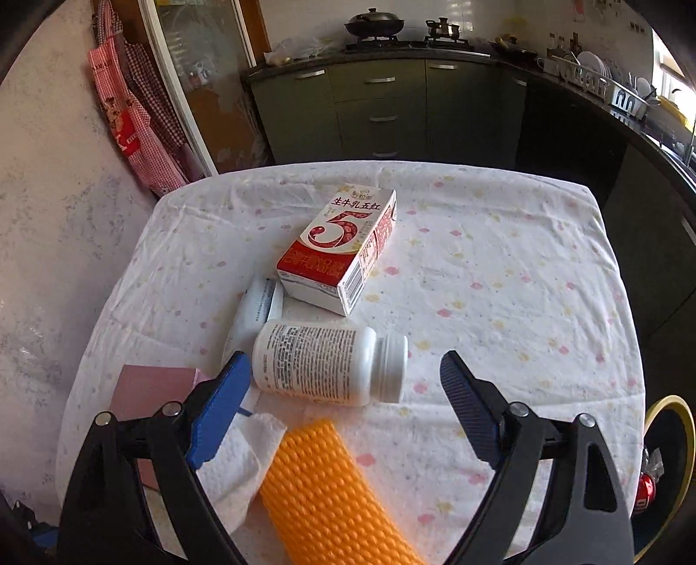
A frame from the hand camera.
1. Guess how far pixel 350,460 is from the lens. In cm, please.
12.0
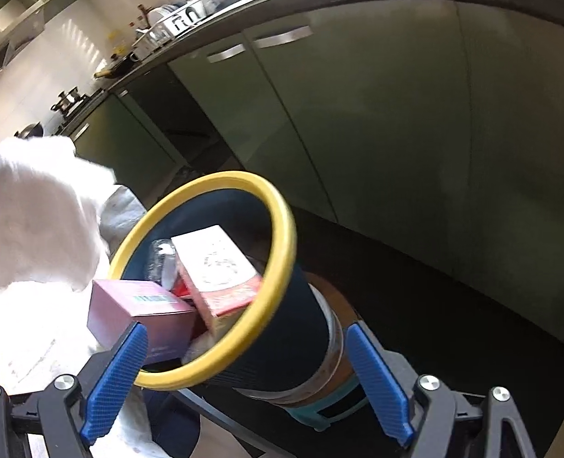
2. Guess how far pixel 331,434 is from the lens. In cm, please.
59.5
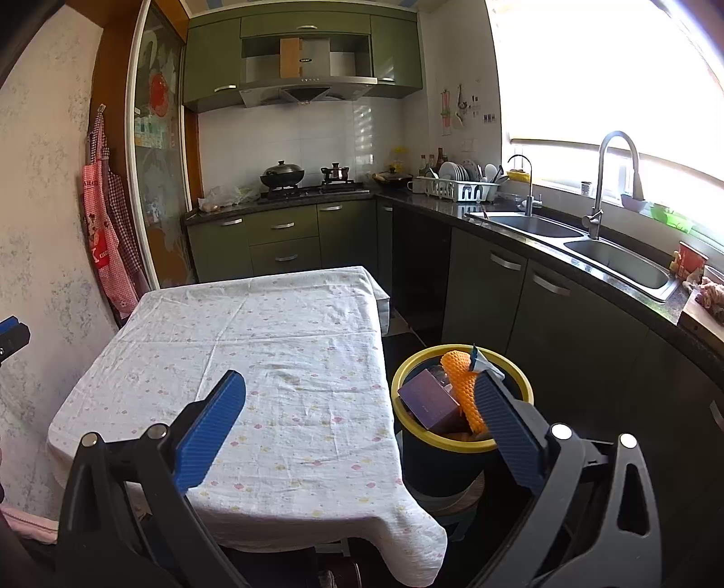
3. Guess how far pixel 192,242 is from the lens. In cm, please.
154.1
